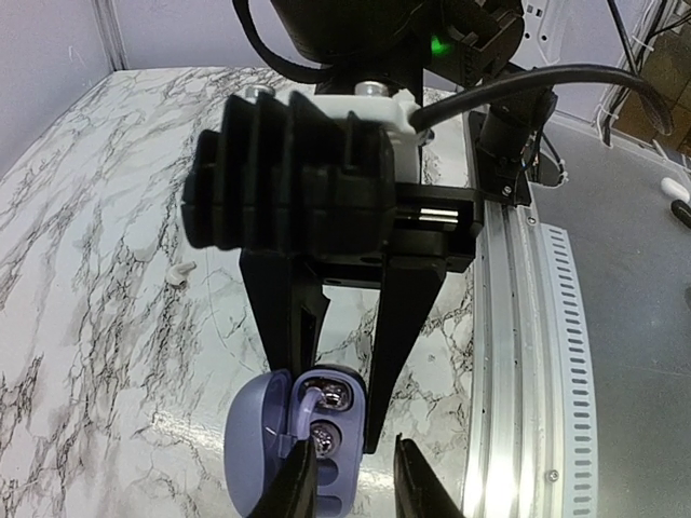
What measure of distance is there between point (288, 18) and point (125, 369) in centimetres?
28.3

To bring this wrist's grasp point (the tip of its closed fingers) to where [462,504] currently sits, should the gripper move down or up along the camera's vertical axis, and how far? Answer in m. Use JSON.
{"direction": "down", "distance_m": 0.120}

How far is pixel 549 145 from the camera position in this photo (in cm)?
47.8

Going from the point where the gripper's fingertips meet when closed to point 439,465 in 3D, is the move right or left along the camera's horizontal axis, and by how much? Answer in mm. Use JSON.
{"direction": "right", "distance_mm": 63}

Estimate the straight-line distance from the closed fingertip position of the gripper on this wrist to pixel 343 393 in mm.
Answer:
30

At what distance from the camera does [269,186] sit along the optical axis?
51mm

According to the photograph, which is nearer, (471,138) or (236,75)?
(471,138)

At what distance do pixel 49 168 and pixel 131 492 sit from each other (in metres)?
0.469

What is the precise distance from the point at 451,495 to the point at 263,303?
20.7 centimetres

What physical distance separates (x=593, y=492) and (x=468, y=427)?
0.135 meters

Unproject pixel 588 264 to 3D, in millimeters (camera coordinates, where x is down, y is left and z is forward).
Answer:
(-2, -272, 359)

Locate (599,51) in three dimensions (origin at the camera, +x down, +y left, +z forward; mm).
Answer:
(-373, -429, 455)

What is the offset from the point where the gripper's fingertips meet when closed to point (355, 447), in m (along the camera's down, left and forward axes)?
(0.011, 0.000, 0.025)

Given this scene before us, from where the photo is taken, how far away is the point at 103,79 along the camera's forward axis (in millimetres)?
583

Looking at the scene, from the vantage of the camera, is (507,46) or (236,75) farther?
(236,75)

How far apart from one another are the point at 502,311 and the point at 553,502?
0.178 metres

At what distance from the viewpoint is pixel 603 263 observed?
363 millimetres

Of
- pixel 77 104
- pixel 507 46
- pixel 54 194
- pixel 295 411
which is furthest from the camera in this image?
pixel 77 104

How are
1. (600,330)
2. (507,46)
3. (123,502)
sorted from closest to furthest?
(507,46) < (123,502) < (600,330)

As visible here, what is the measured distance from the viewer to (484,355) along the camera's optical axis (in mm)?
290

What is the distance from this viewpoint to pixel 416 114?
0.251ft

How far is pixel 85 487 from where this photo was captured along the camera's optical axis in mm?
196

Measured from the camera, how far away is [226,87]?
20.47 inches

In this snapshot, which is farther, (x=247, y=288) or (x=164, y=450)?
(x=164, y=450)

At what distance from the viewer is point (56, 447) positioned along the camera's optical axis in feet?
0.683

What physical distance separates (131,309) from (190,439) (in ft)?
0.439

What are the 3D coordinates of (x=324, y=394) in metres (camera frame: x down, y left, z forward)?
(0.044, 0.010, 0.122)
